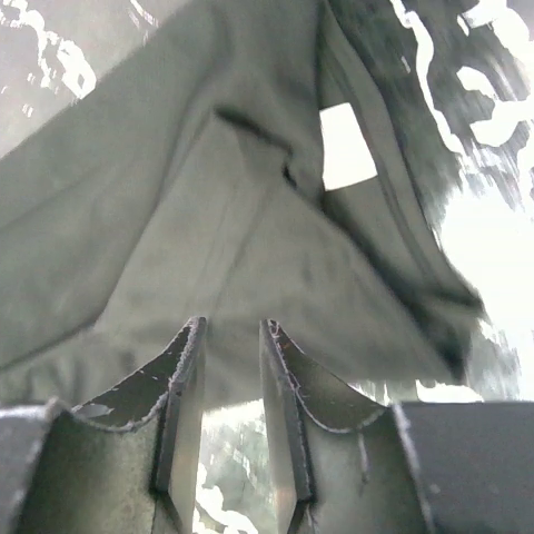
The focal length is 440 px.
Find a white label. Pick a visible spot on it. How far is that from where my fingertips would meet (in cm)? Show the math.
Where the fingertips would meet: at (231, 328), depth ≈ 14.9 cm
White label: at (349, 166), depth ≈ 20.8 cm
Forward = object depth − fingertip depth = 20.8 − 14.9 = 5.9 cm
Right of the fingertips ≈ 5.6 cm
Down from the fingertips ≈ -7.0 cm
Total distance = √(forward² + right² + down²) = √(5.9² + 5.6² + (-7.0)²) = 10.7 cm
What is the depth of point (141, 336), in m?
0.303
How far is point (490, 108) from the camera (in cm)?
18.0
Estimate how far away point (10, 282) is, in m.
0.317
